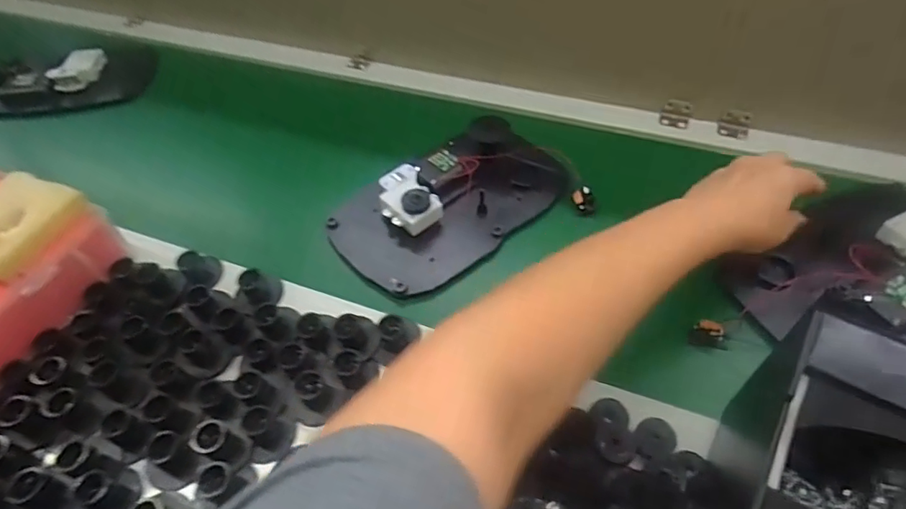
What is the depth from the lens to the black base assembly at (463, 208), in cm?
51.6
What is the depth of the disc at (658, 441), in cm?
36.5
